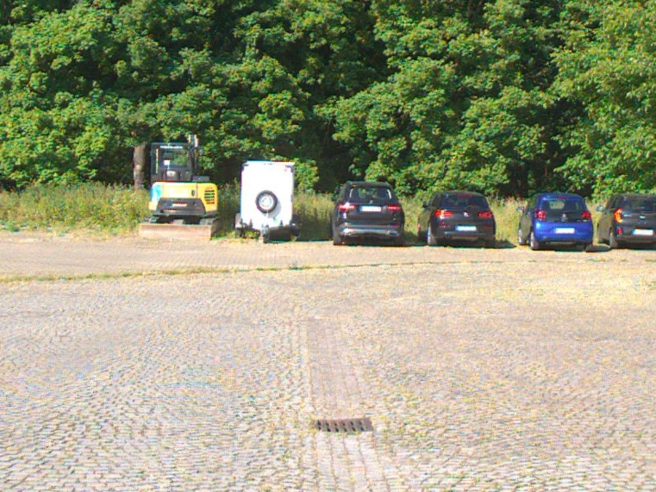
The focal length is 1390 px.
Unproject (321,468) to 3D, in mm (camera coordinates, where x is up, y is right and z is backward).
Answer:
(-1288, -42, -8519)

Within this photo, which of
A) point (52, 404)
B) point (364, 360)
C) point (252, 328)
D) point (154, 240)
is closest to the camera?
point (52, 404)

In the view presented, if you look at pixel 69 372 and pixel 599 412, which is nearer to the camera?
pixel 599 412

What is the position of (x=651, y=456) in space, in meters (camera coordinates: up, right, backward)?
(-1.22, 1.97, -8.54)

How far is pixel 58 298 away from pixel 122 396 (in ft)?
31.0

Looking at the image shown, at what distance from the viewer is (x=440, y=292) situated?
2226 cm

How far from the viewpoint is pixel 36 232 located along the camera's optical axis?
132 feet

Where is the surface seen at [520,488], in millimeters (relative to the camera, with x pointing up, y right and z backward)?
(-1274, 1064, -7757)

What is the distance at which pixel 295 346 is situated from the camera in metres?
14.7

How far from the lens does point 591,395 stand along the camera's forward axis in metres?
11.0

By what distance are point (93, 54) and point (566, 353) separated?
130 ft

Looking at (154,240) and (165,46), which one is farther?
(165,46)

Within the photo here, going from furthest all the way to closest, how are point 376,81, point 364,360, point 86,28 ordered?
point 376,81
point 86,28
point 364,360

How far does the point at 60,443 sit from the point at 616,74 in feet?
128

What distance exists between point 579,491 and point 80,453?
2933 mm

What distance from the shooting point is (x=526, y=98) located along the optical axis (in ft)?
159

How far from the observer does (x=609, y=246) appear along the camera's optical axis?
128 feet

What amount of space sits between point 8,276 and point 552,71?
119 ft

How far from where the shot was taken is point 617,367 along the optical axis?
41.3 ft

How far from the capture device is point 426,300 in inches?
801

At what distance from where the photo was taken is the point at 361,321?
1739 centimetres

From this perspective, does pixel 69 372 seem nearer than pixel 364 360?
Yes

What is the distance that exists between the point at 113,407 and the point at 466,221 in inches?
1063
